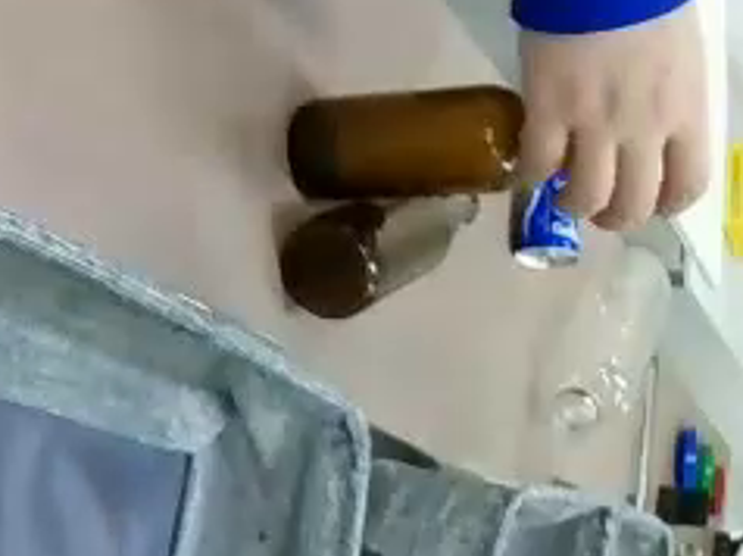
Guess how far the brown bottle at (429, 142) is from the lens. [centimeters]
52.5
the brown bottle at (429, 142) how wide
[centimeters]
4.9
